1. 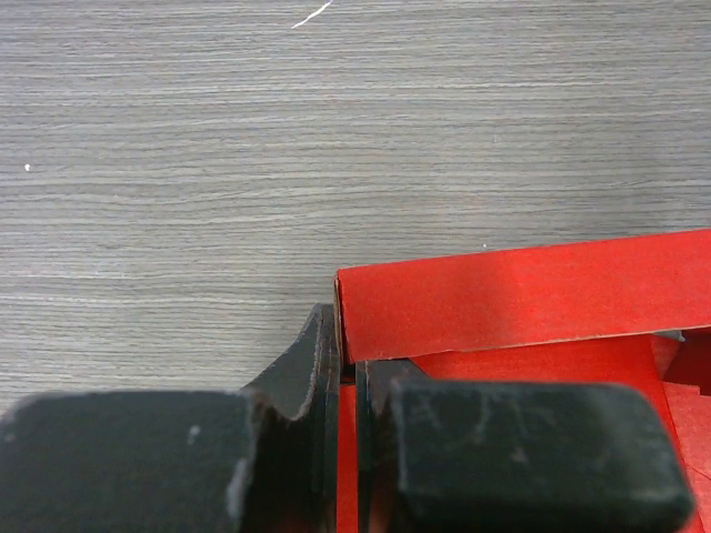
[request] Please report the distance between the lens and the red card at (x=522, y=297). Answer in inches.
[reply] about 4.2 inches
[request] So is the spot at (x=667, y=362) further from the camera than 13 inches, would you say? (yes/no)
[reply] no
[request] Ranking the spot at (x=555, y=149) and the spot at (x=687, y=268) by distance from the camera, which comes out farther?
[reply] the spot at (x=555, y=149)
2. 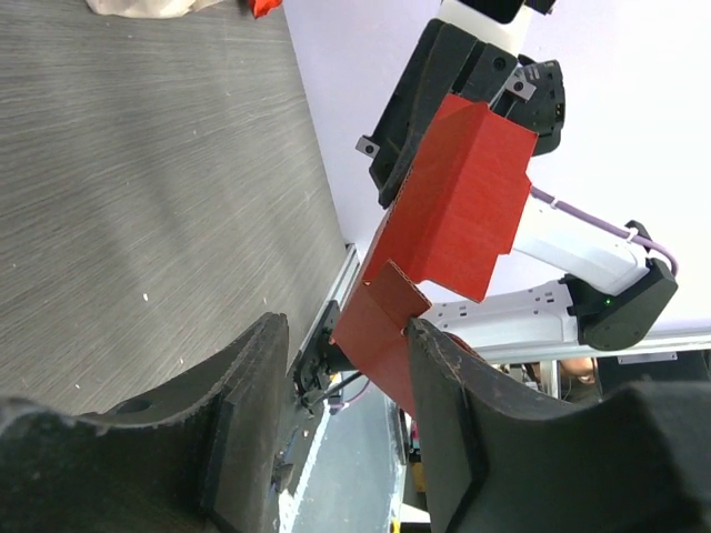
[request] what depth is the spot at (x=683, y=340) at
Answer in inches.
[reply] about 32.2 inches
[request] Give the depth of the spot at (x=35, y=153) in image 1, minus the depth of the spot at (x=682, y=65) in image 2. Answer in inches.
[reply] -16.9 inches
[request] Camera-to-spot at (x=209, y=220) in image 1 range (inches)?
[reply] about 7.7 inches
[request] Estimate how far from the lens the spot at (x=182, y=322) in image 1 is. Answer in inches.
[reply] about 7.3 inches
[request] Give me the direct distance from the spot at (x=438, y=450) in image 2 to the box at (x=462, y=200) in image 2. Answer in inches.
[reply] about 3.4 inches
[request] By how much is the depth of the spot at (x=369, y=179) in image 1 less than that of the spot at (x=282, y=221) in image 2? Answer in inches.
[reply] 14.9 inches
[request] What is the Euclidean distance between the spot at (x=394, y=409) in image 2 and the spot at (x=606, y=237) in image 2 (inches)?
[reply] about 26.7 inches
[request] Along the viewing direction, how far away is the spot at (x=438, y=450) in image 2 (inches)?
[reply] about 3.9 inches
